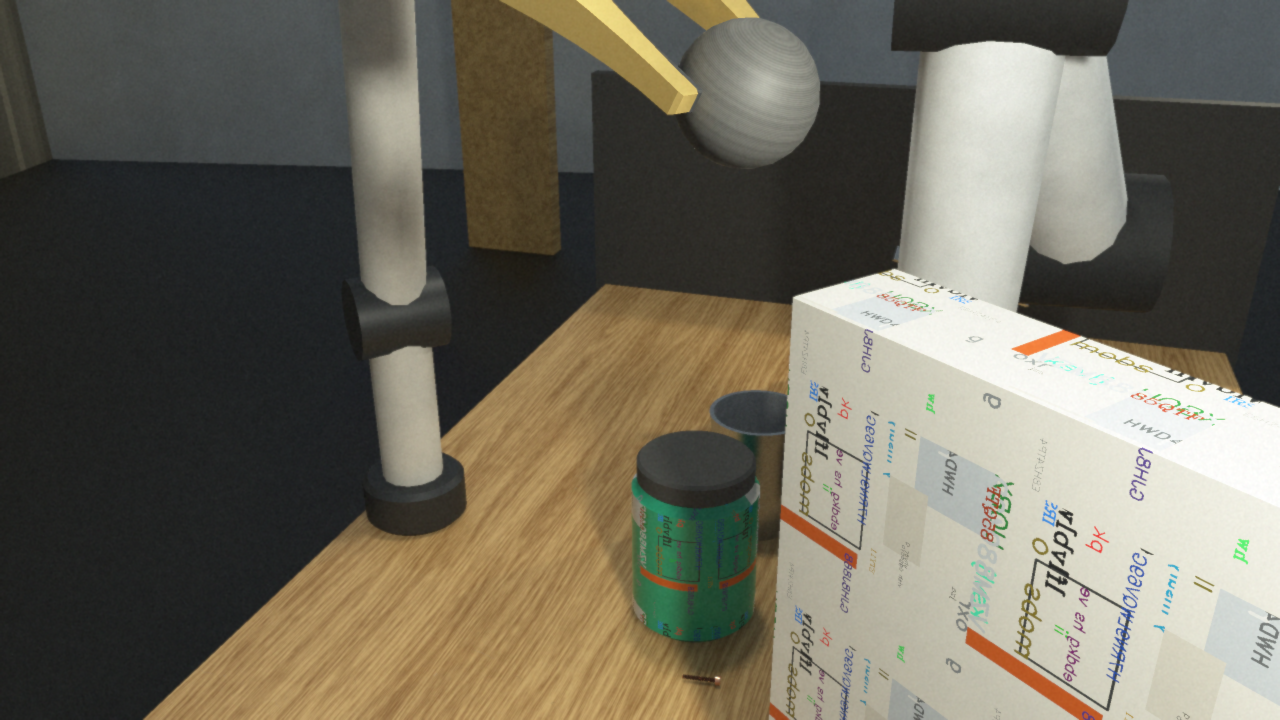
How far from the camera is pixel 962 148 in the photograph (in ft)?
1.81

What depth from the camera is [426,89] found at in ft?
13.63

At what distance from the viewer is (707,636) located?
65.3 centimetres

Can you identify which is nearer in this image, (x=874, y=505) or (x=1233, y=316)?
(x=874, y=505)

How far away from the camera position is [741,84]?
268 millimetres

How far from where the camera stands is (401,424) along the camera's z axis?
2.449 feet

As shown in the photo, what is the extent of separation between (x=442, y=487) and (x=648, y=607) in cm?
19.4

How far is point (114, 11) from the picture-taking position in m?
4.18

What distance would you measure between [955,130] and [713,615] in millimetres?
315

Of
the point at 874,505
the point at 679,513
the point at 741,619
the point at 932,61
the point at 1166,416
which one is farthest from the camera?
the point at 741,619

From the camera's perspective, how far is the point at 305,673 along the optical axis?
2.091ft

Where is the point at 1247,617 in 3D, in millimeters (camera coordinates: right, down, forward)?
(160, 68, 279)

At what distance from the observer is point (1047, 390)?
1.066 ft

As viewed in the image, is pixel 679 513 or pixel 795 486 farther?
pixel 679 513

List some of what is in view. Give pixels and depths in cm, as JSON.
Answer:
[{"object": "jar", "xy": [694, 535], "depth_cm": 62.2}]

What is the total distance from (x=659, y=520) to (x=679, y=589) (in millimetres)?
47

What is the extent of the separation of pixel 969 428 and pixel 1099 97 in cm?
32.4

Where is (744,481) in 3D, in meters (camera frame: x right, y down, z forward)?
(0.062, 0.072, 0.625)
